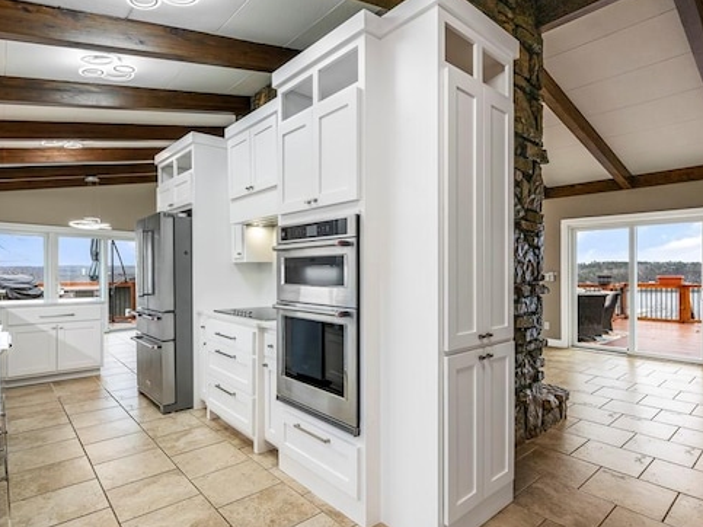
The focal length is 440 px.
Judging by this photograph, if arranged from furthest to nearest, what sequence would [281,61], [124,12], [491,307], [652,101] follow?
[652,101] > [281,61] > [124,12] > [491,307]

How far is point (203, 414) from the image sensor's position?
3947 millimetres

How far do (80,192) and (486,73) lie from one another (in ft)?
26.7

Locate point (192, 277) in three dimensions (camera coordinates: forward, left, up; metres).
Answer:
(4.04, 1.41, -0.13)

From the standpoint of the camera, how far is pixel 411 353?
209 centimetres

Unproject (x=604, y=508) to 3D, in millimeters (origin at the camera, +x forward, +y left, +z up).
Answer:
(2306, -1358, -1314)

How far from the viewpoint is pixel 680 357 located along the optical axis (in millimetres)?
5779

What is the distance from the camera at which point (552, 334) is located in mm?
7047

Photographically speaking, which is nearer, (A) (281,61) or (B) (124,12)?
(B) (124,12)

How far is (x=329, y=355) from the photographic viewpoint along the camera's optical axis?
240cm

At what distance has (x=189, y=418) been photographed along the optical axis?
12.6 feet

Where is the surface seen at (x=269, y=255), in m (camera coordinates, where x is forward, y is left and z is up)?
(4.13, 0.74, 0.07)

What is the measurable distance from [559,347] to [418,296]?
5.78 m

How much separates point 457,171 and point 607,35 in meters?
2.80

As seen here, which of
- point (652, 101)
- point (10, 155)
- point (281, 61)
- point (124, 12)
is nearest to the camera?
point (124, 12)

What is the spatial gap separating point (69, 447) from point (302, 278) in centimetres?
223

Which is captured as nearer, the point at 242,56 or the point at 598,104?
the point at 242,56

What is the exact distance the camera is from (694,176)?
556cm

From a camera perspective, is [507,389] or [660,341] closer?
[507,389]

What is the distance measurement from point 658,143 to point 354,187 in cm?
485

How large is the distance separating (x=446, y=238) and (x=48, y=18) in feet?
8.29

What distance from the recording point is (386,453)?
2203 mm

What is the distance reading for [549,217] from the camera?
7.18 meters
